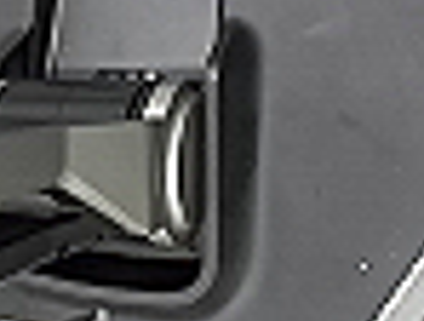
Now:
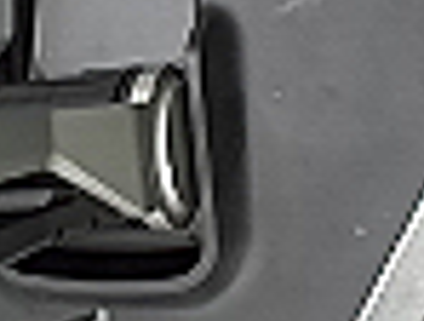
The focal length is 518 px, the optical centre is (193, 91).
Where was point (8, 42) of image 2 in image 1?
[26, 33]
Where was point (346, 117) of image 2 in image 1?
[363, 151]
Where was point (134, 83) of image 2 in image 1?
[151, 95]
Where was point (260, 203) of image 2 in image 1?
[266, 227]
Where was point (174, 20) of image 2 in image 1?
[197, 26]
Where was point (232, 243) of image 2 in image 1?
[232, 261]
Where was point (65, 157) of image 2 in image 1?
[76, 175]
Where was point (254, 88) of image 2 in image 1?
[272, 111]
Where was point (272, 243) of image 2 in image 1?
[274, 269]
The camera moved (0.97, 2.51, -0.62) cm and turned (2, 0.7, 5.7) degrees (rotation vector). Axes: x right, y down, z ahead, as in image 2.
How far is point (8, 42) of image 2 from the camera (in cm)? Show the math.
In image 1: (26, 33)
Lens distortion: small
Corrected for the turn = (26, 33) rotated by (-2, -0.7, -5.7) degrees = (15, 68)
Disparity in y = 68 - 42 = 26 px
Pixels from centre = 68 - 91 = -23 px
Depth = (focal length × move down - pixels from centre × move ahead) / disparity = (518 × 2.51 - (-23) × (-0.62)) / 26 = (1300.18 - 14.26) / 26 = 1285.92 / 26 = 49.5 cm
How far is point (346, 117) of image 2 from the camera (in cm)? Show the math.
In image 1: (363, 151)
Lens distortion: small
Corrected for the turn = (363, 151) rotated by (-2, -0.7, -5.7) degrees = (363, 152)
Disparity in y = 152 - 117 = 35 px
Pixels from centre = 152 - 91 = 61 px
Depth = (focal length × move down - pixels from centre × move ahead) / disparity = (518 × 2.51 - 61 × (-0.62)) / 35 = (1300.18 - (-37.82)) / 35 = 1338 / 35 = 38.2 cm
